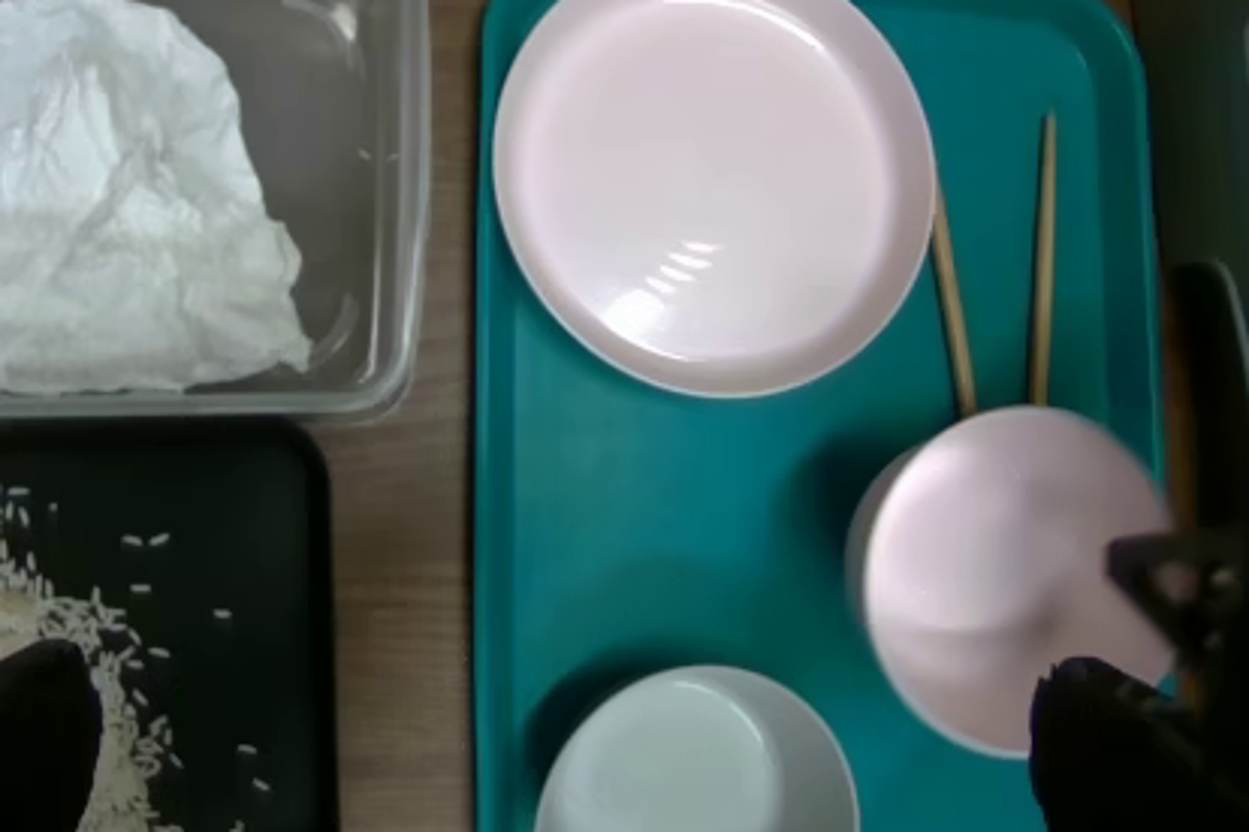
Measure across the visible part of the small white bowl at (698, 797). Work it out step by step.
Real size ~ 11.4 cm
Edges: (550, 777), (849, 777)
Apparent size = 849 - 550 = 299 px
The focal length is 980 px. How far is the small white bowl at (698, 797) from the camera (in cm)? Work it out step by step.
Depth = focal length * real size / apparent size = 980 * 11.4 / 299 = 37.4 cm
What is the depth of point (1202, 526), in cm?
45.1
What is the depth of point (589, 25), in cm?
40.0
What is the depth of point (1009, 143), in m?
0.447
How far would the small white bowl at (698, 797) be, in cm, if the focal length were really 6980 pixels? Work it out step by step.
Depth = focal length * real size / apparent size = 6980 * 11.4 / 299 = 266.1 cm
